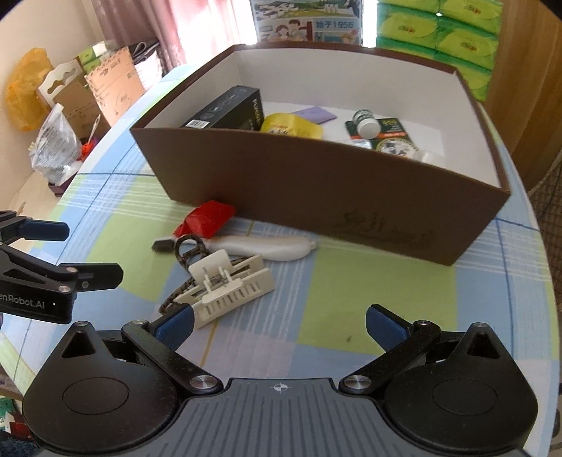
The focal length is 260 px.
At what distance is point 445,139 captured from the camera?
304 mm

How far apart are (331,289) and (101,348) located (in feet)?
0.66

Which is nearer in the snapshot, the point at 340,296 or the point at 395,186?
the point at 395,186

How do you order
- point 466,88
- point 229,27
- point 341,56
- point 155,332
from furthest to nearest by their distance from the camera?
point 229,27 → point 341,56 → point 466,88 → point 155,332

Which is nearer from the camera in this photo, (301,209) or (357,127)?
(301,209)

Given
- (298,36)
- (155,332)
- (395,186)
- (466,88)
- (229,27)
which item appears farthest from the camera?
(229,27)

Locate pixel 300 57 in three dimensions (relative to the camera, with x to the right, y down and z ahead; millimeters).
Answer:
(31, -275, 319)

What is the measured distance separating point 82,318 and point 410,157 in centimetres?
46.5

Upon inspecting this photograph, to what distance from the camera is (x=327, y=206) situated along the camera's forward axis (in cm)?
22.2

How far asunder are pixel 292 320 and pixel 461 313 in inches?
6.45

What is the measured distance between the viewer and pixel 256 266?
230mm

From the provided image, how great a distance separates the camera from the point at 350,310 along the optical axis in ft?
0.73

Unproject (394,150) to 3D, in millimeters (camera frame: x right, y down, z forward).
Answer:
(154, -124, 315)

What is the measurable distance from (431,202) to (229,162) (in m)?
0.17

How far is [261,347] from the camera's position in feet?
0.70

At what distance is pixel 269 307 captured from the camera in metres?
0.23

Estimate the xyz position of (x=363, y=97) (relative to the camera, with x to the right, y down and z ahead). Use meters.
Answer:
(0.127, -0.223, 0.344)

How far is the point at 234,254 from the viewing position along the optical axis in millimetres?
258

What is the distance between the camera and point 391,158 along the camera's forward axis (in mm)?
154

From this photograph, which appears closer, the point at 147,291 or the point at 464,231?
the point at 464,231

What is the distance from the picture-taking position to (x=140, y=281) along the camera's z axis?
0.26 m

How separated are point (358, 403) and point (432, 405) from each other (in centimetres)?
1.8

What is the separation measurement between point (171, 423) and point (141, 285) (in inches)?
10.05
